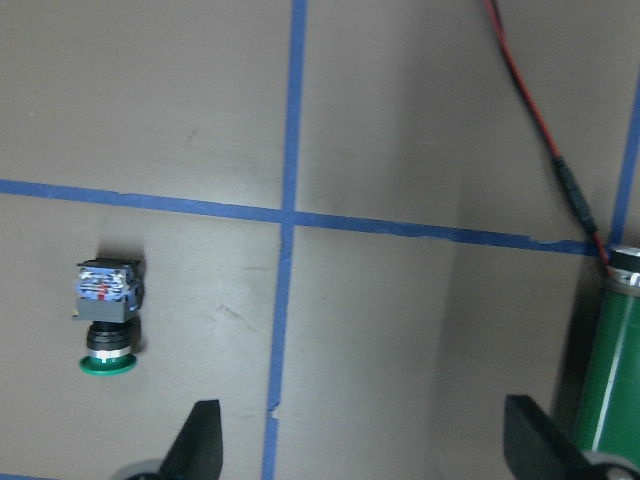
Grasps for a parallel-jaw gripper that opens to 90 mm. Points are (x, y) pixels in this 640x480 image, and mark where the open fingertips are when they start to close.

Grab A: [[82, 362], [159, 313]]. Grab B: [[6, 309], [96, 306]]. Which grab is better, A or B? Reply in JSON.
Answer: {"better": "A", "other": "finger_hits_object"}

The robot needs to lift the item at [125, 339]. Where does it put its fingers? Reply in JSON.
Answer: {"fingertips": [[72, 307], [154, 311]]}

